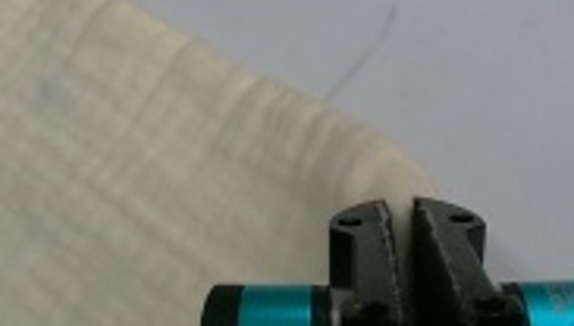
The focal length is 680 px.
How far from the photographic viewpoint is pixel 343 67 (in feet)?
0.597

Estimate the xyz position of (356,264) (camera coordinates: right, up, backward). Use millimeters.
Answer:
(9, -14, -90)

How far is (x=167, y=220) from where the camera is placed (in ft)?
0.535

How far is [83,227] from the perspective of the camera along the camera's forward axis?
16.8 centimetres

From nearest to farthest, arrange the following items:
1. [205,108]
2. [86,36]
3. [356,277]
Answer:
[356,277]
[205,108]
[86,36]

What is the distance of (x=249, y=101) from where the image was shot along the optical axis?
6.79 inches

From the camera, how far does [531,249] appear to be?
0.145 meters

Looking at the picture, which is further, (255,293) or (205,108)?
(205,108)

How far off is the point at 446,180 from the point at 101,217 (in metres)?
0.083

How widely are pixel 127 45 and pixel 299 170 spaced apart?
71mm

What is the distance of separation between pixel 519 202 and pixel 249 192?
0.062 meters

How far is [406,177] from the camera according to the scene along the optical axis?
138 mm

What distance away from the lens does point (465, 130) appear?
0.165 metres

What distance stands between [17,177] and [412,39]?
10.9 cm

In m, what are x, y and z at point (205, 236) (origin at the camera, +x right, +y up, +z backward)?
(-0.018, -0.017, -0.157)

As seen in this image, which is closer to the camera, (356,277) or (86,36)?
(356,277)

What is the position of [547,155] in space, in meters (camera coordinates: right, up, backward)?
(0.061, 0.002, -0.157)

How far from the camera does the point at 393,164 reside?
0.140 m

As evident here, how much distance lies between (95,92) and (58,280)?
0.174 ft

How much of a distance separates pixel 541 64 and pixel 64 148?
0.405 ft

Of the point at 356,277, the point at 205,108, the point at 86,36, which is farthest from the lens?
the point at 86,36

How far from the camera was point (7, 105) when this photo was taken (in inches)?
7.57
